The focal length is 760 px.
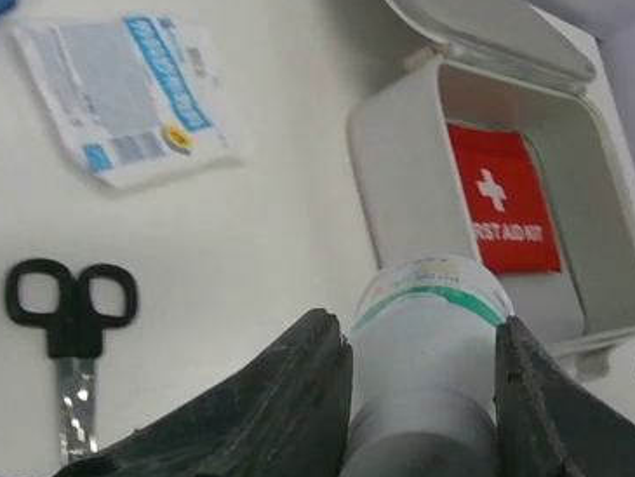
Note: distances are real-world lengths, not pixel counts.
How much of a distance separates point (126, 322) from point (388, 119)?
228mm

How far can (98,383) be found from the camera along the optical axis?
0.381 metres

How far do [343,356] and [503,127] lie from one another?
57.2 centimetres

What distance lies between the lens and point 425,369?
135 mm

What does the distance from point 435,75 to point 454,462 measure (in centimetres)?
41.5

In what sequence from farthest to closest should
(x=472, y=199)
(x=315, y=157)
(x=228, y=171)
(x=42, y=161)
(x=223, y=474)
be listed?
(x=472, y=199) > (x=315, y=157) > (x=228, y=171) > (x=42, y=161) > (x=223, y=474)

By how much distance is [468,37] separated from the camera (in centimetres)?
53.1

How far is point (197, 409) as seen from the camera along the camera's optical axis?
0.097 m

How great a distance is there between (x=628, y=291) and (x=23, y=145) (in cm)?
48.6

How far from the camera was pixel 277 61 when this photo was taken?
1.758ft

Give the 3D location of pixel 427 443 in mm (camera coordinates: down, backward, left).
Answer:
(32, -115, -17)

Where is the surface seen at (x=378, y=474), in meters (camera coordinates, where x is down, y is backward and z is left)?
(0.037, -0.118, -0.010)

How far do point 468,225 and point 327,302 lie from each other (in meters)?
0.103

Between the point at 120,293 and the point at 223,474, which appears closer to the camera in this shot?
the point at 223,474

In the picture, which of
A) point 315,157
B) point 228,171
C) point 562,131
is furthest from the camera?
point 562,131

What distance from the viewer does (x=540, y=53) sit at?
60.0cm

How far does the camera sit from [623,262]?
63.7 cm

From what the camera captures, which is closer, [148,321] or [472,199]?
[148,321]

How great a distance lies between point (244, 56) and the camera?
0.518 metres

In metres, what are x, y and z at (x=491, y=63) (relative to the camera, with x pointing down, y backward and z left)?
(-0.131, -0.553, -0.131)

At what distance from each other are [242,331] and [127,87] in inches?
5.80

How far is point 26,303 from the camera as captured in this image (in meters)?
0.373

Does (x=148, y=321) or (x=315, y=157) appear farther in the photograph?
(x=315, y=157)
